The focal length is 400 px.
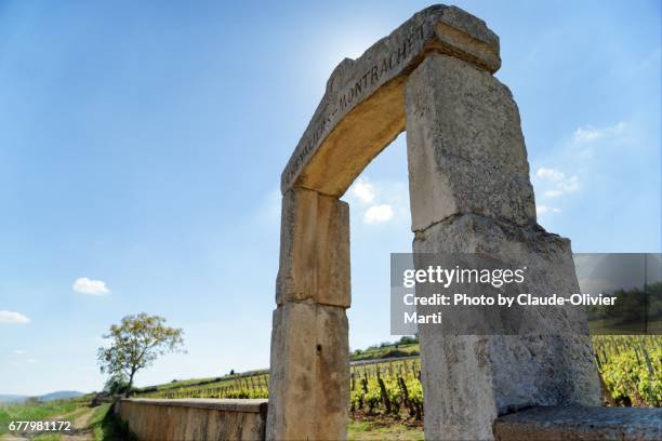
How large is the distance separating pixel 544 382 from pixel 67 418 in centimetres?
2341

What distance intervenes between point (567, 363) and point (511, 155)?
3.83 ft

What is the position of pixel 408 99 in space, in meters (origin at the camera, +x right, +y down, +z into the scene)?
(0.50, -0.78, 2.60)

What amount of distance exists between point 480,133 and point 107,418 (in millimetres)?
22346

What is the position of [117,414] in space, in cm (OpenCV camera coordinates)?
(-934, 849, 1759)

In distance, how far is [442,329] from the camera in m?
1.99

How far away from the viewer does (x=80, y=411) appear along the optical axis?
2881 centimetres

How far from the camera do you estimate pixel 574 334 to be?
6.67 ft

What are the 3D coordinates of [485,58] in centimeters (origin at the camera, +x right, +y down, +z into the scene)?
(102, -107, 266)

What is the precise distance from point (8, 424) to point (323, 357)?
33.2ft

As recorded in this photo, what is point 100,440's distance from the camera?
12.6 metres

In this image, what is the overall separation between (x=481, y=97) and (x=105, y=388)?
166ft

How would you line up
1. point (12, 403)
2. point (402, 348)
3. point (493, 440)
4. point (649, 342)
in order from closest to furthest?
point (493, 440) → point (12, 403) → point (649, 342) → point (402, 348)

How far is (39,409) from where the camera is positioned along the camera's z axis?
55.8 feet

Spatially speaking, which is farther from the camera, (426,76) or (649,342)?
(649,342)

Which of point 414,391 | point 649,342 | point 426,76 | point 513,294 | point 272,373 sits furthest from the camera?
point 649,342

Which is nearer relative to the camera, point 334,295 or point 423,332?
point 423,332

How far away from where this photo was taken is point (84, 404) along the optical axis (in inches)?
1436

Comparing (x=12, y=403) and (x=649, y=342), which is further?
(x=649, y=342)

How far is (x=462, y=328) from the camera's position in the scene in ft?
6.16

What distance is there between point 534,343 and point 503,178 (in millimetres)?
892

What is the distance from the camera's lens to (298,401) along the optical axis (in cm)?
375

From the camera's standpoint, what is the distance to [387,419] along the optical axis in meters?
9.84
